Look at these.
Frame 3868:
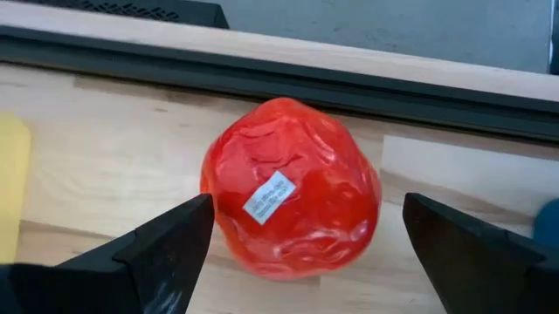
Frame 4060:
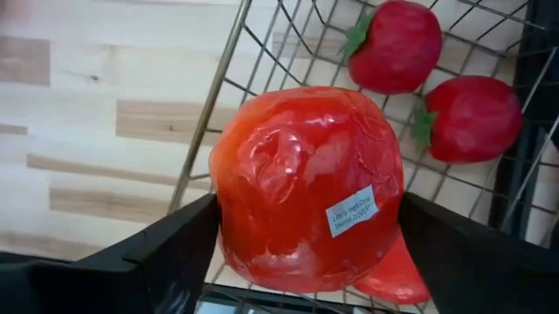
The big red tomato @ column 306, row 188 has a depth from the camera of 3 inches.
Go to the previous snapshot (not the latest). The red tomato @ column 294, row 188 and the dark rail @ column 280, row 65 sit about 3 inches from each other.
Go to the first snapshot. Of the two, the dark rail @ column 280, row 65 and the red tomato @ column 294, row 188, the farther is the dark rail.
